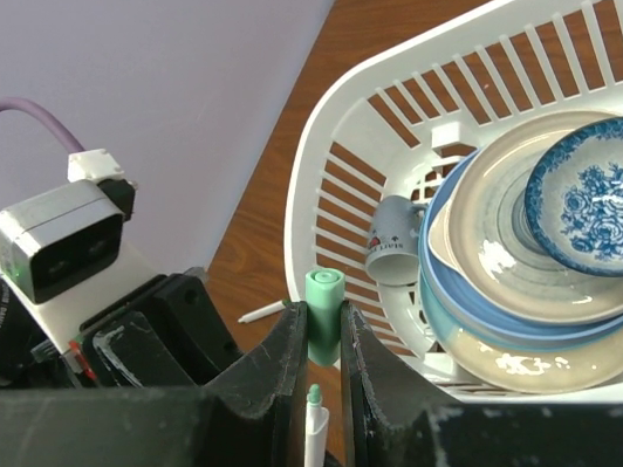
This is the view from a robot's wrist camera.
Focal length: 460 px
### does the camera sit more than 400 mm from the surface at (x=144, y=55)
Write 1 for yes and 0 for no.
1

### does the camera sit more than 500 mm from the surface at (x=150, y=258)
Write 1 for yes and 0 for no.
1

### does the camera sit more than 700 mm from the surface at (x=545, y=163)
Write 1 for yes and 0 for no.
0

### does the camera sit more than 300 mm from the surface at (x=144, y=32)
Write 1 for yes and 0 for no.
1

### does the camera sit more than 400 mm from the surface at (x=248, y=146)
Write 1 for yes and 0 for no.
1

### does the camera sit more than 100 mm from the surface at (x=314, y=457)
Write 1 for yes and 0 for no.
1

